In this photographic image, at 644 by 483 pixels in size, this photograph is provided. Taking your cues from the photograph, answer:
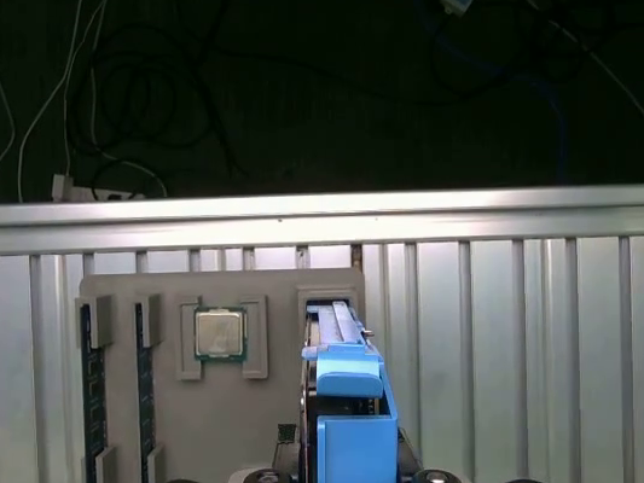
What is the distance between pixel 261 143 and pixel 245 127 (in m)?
0.056

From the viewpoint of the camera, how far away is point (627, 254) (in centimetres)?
35.7

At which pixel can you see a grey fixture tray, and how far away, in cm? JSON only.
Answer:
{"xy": [207, 436], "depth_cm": 34.2}

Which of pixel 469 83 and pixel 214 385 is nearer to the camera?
pixel 214 385

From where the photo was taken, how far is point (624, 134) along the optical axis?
1214 millimetres

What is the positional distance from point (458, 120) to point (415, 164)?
15.7 cm

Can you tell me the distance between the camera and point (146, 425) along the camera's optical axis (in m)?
0.324

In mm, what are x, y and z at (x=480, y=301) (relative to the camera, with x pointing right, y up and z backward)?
(118, -45, -354)

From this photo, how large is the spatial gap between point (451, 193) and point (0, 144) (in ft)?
4.150

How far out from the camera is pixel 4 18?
1219 millimetres

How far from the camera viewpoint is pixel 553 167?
1209mm

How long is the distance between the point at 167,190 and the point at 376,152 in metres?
0.530

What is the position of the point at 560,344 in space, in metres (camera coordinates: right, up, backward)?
(0.178, -0.077, -0.354)

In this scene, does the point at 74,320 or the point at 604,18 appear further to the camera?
the point at 604,18

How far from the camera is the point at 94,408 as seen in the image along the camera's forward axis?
324 mm

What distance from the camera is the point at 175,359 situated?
1.091 feet

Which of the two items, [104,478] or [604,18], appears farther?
[604,18]

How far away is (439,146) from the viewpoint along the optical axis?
1.206 meters
